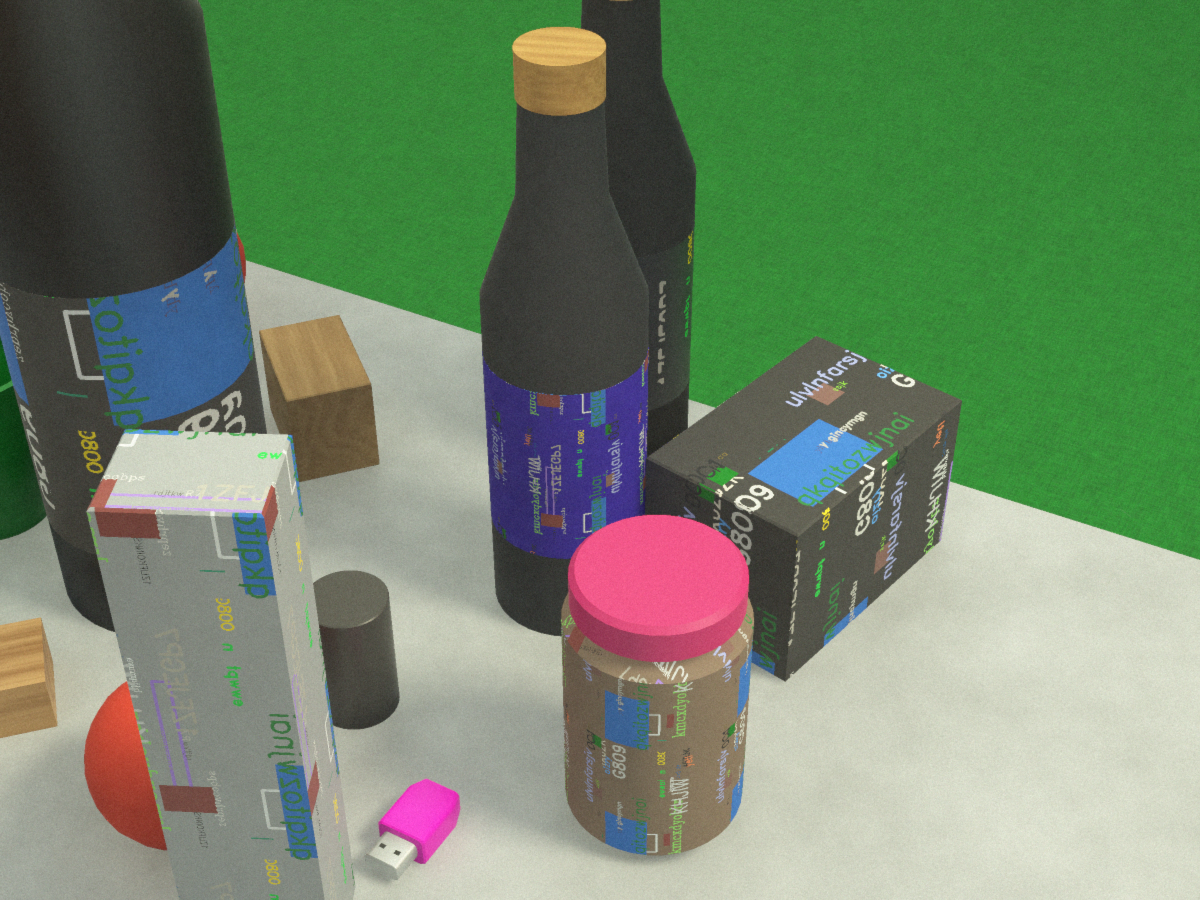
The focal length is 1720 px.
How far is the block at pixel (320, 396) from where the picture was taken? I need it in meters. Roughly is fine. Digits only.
0.72
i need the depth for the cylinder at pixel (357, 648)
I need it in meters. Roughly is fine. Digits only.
0.61
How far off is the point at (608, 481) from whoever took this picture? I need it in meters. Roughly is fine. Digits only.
0.63
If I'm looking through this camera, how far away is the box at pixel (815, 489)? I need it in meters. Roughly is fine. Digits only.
0.62
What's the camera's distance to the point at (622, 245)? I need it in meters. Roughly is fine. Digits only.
0.59
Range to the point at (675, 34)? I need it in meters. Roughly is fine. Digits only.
2.80
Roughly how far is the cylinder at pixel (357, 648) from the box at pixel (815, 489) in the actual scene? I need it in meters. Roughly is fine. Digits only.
0.17
